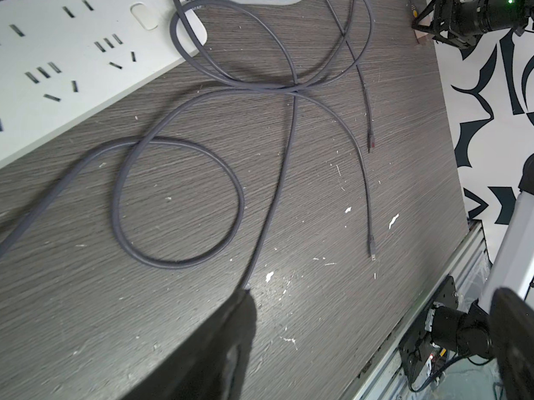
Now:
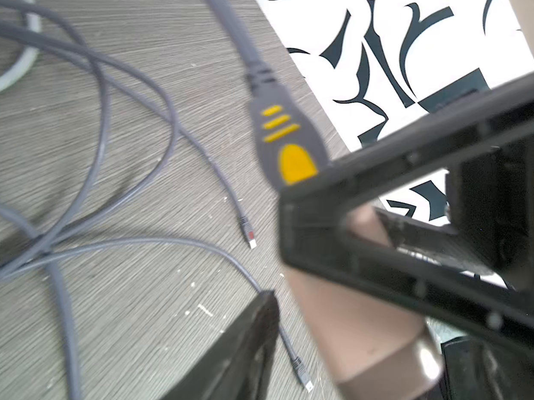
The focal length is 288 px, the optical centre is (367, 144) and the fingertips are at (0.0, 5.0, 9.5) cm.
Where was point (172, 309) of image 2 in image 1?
[325, 157]
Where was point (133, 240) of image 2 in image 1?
[322, 109]
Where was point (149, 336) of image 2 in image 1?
[313, 163]
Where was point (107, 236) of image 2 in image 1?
[315, 99]
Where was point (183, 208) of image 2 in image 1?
[345, 106]
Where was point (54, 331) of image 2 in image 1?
[284, 131]
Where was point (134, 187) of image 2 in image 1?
[329, 80]
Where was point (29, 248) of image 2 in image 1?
[294, 86]
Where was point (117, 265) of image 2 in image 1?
[312, 117]
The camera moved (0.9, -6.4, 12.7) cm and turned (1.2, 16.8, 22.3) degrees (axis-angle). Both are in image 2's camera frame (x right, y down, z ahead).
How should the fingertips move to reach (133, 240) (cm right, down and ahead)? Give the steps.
Match in image 1: (322, 109)
Lens distortion: small, but non-square pixels can throw off triangulation
Depth by eye ≈ 23.6 cm
Right of the camera ≈ -19.2 cm
Down from the camera ≈ 7.4 cm
From the fingertips = (right, down, depth) - fingertips = (-19.2, 7.4, 23.6) - (0.0, 5.0, 9.5) = (-19.2, 2.4, 14.1) cm
If I closed now, would that point be between the fingertips? no
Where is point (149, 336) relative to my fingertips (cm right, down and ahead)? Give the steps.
Match in image 1: (313, 163)
Lens distortion: small, but non-square pixels can throw off triangulation
Depth by eye ≈ 22.6 cm
Right of the camera ≈ -17.2 cm
Down from the camera ≈ 14.1 cm
From the fingertips = (right, down, depth) - fingertips = (-17.2, 14.1, 22.6) - (0.0, 5.0, 9.5) = (-17.2, 9.1, 13.1) cm
If I closed now, would that point be between the fingertips? no
